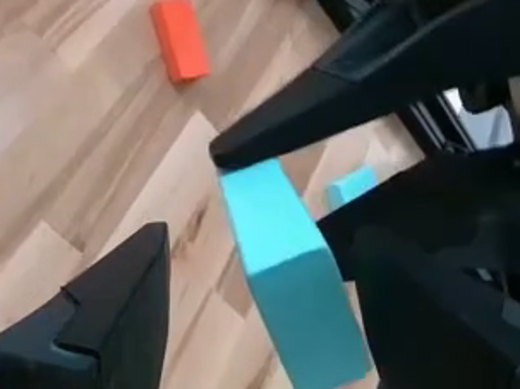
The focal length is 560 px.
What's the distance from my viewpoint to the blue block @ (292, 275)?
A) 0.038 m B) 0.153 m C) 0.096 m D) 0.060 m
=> C) 0.096 m
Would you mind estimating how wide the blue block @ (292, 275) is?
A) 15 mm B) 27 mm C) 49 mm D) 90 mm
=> A) 15 mm
